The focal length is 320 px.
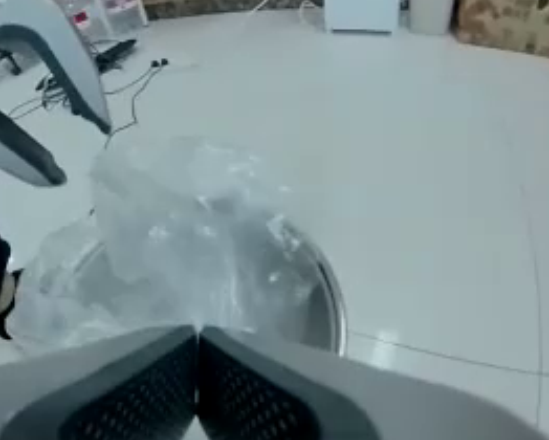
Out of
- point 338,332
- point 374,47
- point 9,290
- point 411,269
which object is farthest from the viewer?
point 374,47

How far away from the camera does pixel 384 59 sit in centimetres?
106.7

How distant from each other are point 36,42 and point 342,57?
3.822 ft

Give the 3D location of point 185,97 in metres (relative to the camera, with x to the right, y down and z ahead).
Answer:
(-0.305, -0.434, 1.025)

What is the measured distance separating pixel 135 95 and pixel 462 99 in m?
1.14

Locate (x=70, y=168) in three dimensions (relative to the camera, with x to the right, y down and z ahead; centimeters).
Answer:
(-62.5, -14.7, 82.8)

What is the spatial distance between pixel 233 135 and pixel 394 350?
0.65 meters

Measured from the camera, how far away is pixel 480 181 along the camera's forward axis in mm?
689

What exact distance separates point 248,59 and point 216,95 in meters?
0.28

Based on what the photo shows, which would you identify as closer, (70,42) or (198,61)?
(70,42)

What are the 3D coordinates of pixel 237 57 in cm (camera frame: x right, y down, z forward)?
(-13.1, -66.7, 118.9)

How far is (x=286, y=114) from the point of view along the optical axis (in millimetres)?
903

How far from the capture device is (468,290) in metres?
0.54

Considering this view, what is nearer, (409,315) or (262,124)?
(409,315)

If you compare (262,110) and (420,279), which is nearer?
(420,279)

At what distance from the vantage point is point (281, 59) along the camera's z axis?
1.13 metres

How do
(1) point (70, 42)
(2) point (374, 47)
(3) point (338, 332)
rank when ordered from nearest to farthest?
1. (1) point (70, 42)
2. (3) point (338, 332)
3. (2) point (374, 47)

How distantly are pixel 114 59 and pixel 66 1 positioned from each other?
0.73 meters

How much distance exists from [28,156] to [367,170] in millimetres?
696

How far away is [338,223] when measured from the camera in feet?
2.15

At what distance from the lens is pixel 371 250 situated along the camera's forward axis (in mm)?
610

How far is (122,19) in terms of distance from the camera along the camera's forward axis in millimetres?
1590

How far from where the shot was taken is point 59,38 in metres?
0.13
